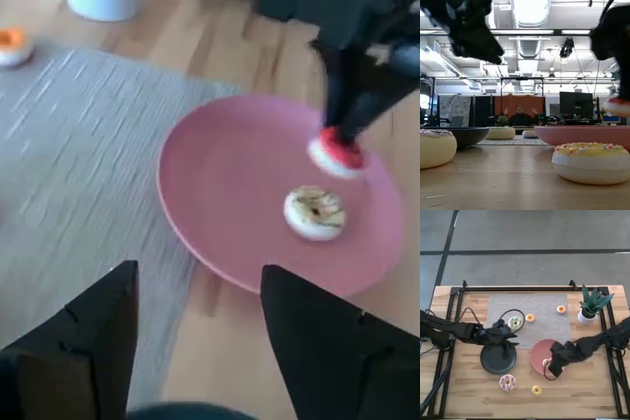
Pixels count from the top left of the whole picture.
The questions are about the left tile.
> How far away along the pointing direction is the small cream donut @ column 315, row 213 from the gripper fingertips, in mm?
179 mm
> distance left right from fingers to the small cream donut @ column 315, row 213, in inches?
right by 4.0 in
